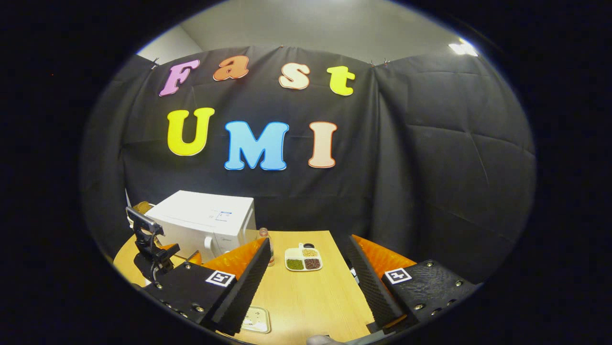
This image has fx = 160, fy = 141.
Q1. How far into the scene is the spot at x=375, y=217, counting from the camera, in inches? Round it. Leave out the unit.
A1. 31

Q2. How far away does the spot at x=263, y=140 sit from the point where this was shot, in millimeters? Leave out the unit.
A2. 772

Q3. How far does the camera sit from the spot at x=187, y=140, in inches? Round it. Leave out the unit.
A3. 25

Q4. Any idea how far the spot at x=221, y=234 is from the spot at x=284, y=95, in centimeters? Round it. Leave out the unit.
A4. 80

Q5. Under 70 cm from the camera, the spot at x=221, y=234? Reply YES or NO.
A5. YES.

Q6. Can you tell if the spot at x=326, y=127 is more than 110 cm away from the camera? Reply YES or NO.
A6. NO.

